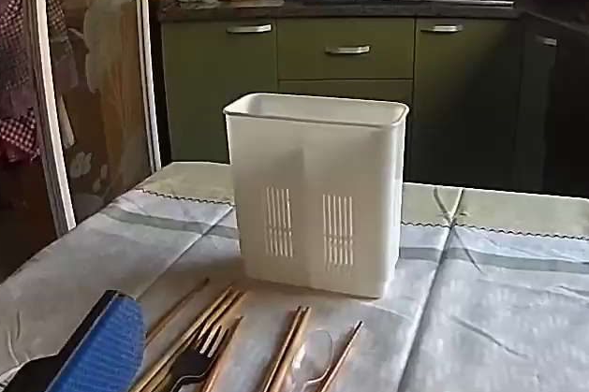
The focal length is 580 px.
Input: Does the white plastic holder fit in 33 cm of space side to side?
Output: yes
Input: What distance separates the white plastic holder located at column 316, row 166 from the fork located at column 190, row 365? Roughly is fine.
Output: 18 cm
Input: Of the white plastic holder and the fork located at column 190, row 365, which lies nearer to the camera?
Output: the fork
